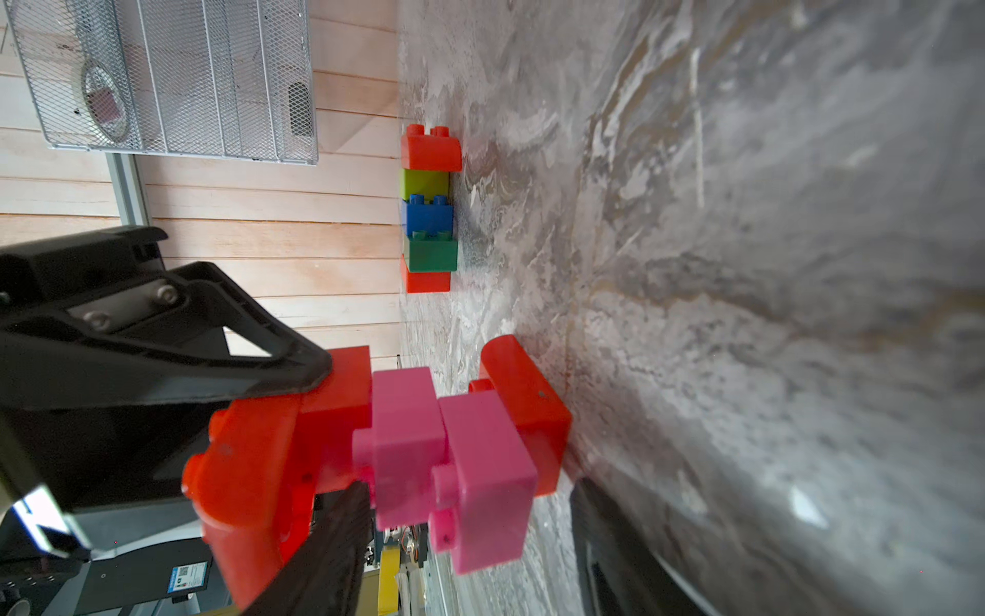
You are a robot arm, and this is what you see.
Turn the image a quarter turn counterclockwise. Which of the pink brick located at column 484, row 491 or the red lego brick located at column 429, row 152 would then be further right?
Answer:
The pink brick
If a robot cleared objects in order of distance from the camera, farthest first, would the red lego brick located at column 429, row 152 be cleared before the pink brick located at column 484, row 491?
Answer:
Yes
